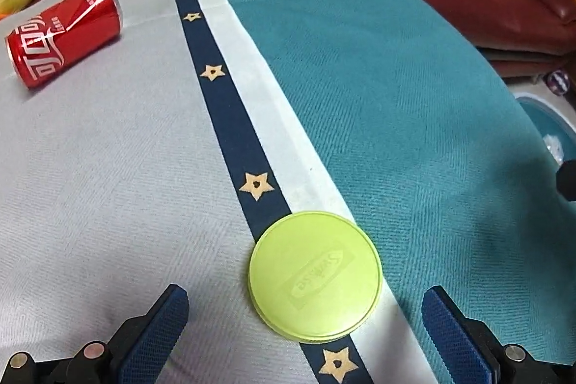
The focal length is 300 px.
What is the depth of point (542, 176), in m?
0.18
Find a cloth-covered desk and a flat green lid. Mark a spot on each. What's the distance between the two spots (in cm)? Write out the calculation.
Cloth-covered desk: at (125, 193), depth ≈ 13.1 cm
Flat green lid: at (315, 275), depth ≈ 11.6 cm
Offset in the image plane ≈ 9.8 cm
Depth offset = 13.1 - 11.6 = 1.5 cm
Total distance = sqrt(offset in the image plane^2 + depth offset^2) = sqrt(9.8^2 + 1.5^2) = 9.9 cm
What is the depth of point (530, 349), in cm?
11.9
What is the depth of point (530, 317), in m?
0.13
